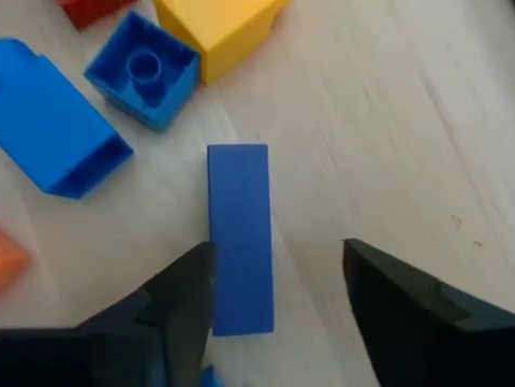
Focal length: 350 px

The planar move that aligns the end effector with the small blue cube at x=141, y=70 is 5.0 cm to the left and 5.4 cm up.
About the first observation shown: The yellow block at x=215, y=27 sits 8.3 cm from the gripper's fingertips.
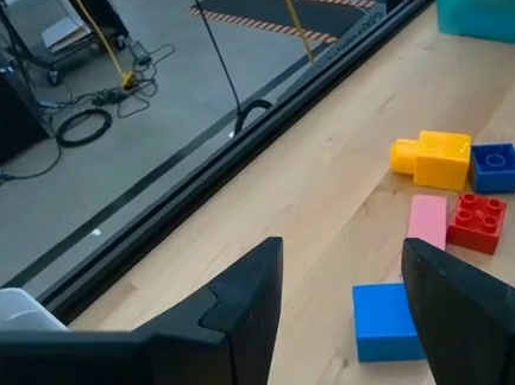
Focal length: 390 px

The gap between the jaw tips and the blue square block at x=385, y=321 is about 10.5 cm.
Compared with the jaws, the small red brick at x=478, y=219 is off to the right.
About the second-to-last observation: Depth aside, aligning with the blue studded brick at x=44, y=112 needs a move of 7.8 cm to the left and 4.1 cm up.
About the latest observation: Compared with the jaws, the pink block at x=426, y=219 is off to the right.
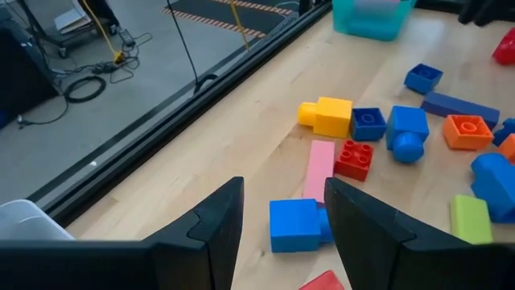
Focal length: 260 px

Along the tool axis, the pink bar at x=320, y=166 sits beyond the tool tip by 13.6 cm.
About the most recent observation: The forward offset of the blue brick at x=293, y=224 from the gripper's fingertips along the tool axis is 6.9 cm.
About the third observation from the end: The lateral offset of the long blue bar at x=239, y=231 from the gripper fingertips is 1.2 cm to the left.
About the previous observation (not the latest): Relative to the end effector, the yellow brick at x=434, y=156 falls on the right.
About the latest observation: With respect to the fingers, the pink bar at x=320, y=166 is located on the right.
